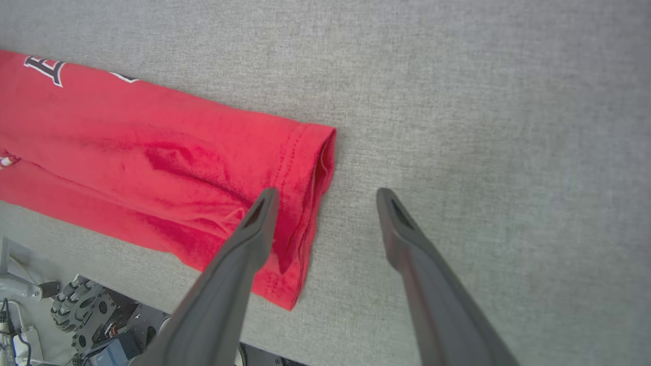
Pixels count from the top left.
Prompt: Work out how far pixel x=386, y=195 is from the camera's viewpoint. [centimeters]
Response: 10.0 cm

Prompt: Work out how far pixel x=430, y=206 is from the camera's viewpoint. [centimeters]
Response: 13.2 cm

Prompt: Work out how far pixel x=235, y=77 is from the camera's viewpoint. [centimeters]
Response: 15.8 cm

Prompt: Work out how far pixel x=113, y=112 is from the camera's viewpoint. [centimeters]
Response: 17.6 cm

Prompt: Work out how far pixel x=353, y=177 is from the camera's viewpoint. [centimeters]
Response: 14.1 cm

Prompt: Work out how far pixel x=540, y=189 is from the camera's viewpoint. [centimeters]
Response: 11.9 cm

